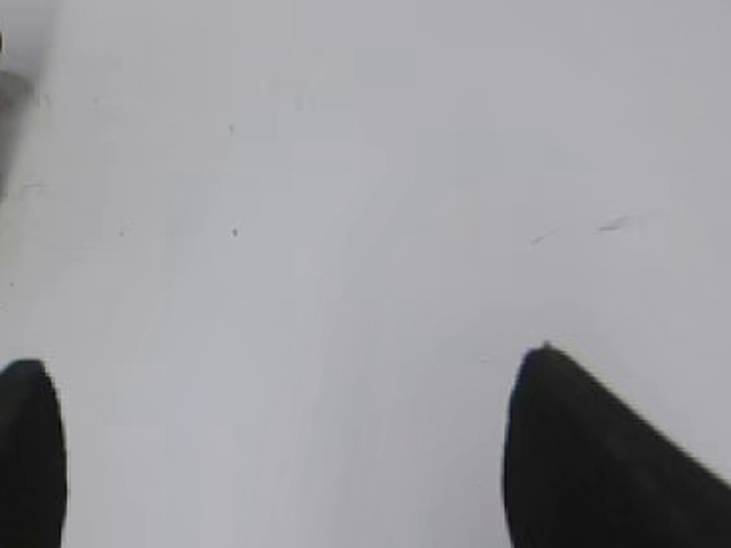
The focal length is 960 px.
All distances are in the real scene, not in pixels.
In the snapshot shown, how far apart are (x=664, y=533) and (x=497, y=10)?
434 mm

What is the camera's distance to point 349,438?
1.214 ft

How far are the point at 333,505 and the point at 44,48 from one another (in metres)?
0.282

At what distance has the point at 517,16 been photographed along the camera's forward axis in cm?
48.4

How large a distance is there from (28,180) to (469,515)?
248 millimetres

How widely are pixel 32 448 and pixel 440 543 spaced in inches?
10.39

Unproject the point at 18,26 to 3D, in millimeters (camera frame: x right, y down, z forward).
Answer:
(-182, -130, 493)

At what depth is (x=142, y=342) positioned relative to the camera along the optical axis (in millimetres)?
394

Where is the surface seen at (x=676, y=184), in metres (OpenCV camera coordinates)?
(0.133, -0.039, 0.427)

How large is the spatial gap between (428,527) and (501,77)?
0.717 feet

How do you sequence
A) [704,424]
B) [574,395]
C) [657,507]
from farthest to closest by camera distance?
[704,424]
[574,395]
[657,507]

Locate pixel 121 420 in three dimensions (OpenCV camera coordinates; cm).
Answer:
(-9.6, 5.8, 37.6)

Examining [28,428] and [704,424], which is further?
[704,424]

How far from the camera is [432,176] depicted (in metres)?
0.434

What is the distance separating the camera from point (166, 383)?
0.384 metres

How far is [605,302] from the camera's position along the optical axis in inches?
15.65

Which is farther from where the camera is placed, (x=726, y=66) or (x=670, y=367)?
(x=726, y=66)

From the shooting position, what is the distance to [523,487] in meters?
0.117

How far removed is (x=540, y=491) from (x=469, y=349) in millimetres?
279

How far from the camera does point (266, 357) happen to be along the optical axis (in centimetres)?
38.9

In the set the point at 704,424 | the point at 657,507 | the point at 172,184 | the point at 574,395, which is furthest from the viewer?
the point at 172,184

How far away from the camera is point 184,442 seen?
371mm
